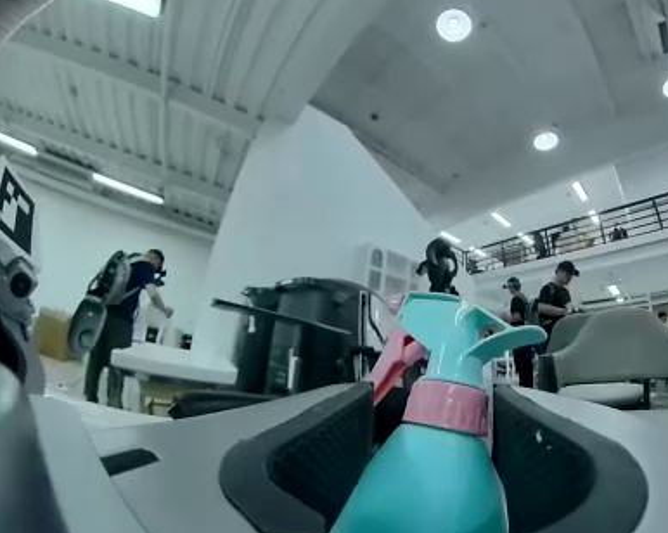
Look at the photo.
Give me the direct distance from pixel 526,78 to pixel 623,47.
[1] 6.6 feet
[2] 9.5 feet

1

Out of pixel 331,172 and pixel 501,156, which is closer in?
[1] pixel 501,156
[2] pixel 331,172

2

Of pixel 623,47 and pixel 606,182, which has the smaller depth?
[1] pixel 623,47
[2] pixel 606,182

1

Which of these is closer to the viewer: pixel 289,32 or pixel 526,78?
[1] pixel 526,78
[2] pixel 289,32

2

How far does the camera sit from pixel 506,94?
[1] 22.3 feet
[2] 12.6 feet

2

